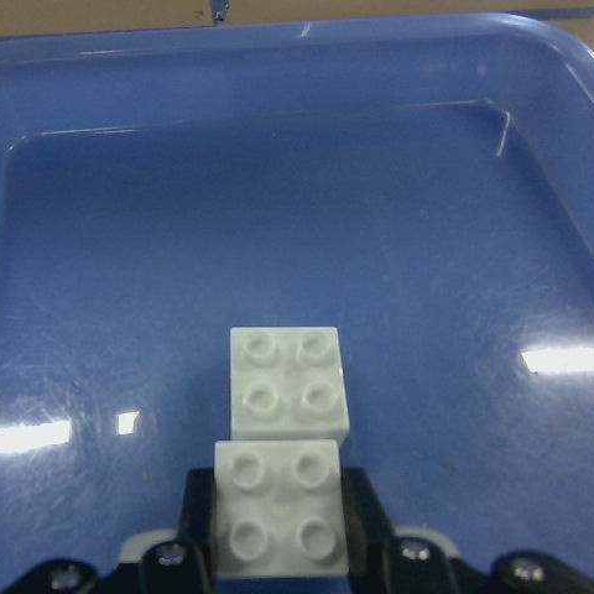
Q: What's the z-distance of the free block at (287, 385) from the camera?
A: Roughly 16.2 centimetres
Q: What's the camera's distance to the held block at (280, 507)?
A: Roughly 14.1 centimetres
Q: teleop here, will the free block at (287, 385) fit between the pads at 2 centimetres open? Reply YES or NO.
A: NO
